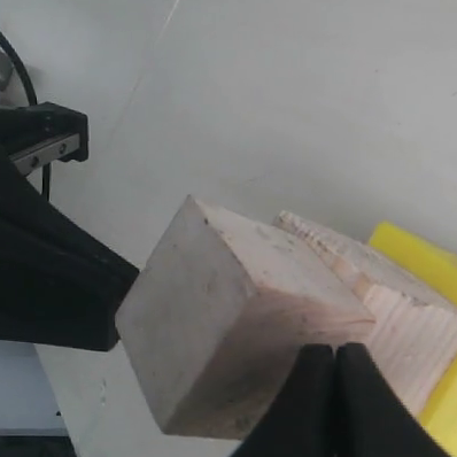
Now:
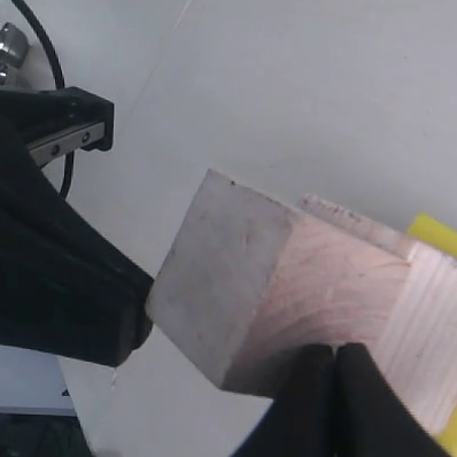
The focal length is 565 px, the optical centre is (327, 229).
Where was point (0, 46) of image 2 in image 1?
out of view
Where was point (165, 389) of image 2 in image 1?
hidden
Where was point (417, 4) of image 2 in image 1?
[387, 18]
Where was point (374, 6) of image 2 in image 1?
[347, 21]
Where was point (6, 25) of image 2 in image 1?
out of view
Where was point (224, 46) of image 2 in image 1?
[204, 63]
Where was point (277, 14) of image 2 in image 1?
[254, 30]
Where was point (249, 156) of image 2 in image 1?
[231, 171]
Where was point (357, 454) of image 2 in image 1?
on the gripper
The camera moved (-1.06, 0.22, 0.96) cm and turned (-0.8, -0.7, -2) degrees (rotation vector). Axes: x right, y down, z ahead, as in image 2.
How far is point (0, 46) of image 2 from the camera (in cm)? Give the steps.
In image 1: out of view, so can't triangulate
Depth: about 133.6 cm
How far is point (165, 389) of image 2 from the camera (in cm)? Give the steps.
In image 1: hidden, so can't triangulate
Depth: about 51.6 cm
